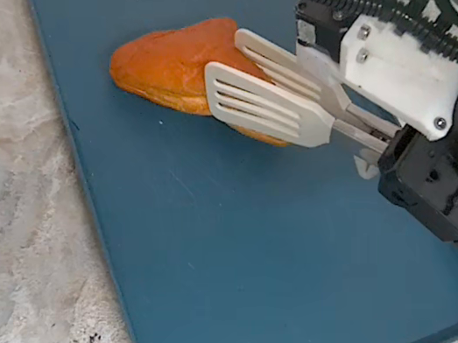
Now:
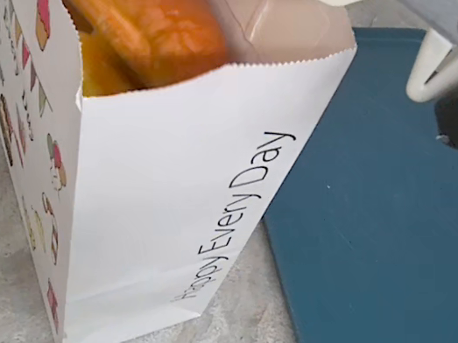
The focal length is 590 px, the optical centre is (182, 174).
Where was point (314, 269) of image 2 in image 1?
[145, 226]
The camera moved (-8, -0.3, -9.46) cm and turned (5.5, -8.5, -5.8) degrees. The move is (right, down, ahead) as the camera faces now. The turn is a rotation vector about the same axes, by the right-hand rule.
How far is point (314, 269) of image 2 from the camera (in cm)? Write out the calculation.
Same point in image 1: (145, 226)
Lens distortion: small, but non-square pixels can throw off triangulation
Depth by eye ≈ 48.4 cm
